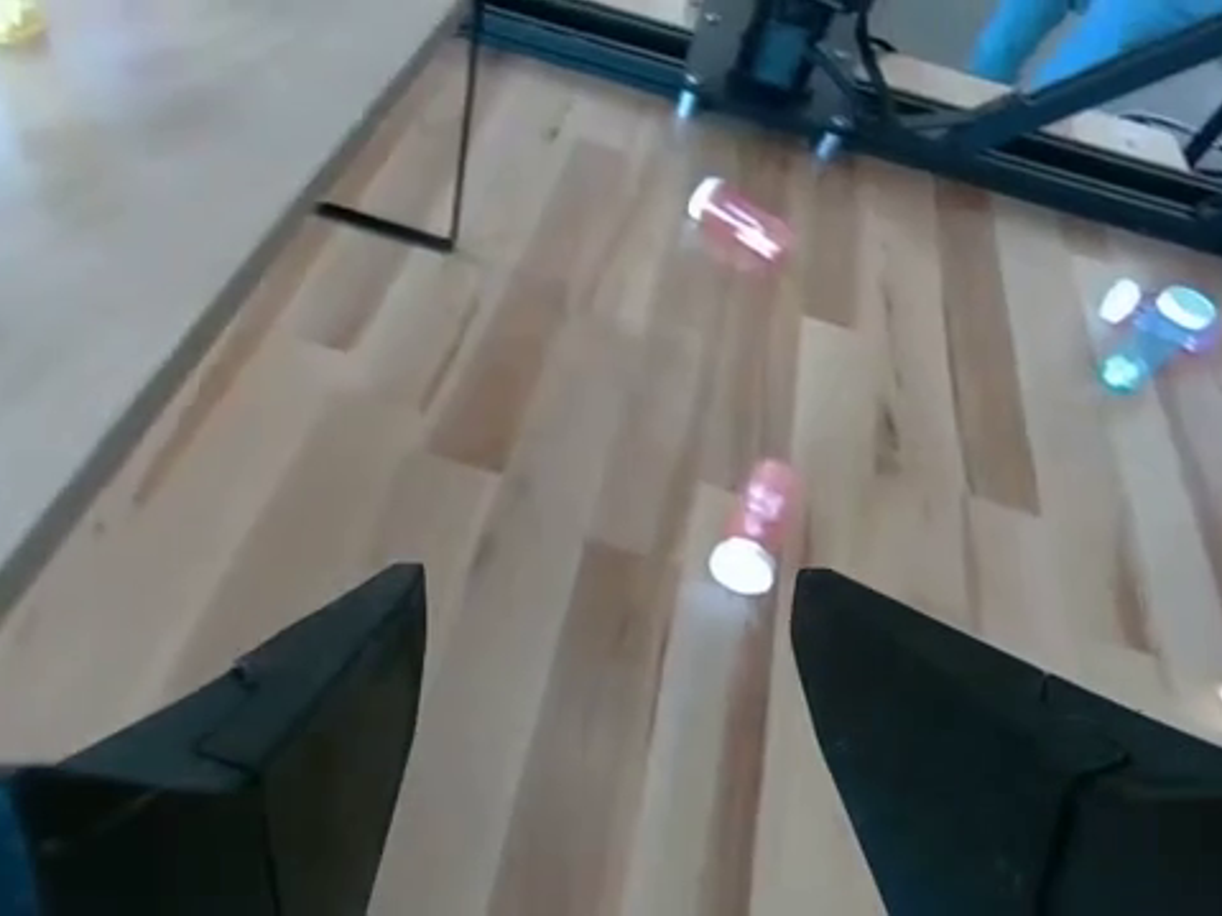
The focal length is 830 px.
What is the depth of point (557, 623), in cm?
33.4
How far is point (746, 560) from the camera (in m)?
0.36
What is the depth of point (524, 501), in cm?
36.7
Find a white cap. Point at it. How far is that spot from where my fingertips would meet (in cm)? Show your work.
Where the fingertips would meet: at (628, 608), depth ≈ 11.0 cm
White cap: at (741, 562), depth ≈ 35.6 cm
Forward = object depth − fingertip depth = 35.6 − 11.0 = 24.6 cm
Right of the fingertips ≈ 7.2 cm
Down from the fingertips ≈ 2.3 cm
Straight-line distance = √(forward² + right² + down²) = √(24.6² + 7.2² + 2.3²) = 25.7 cm
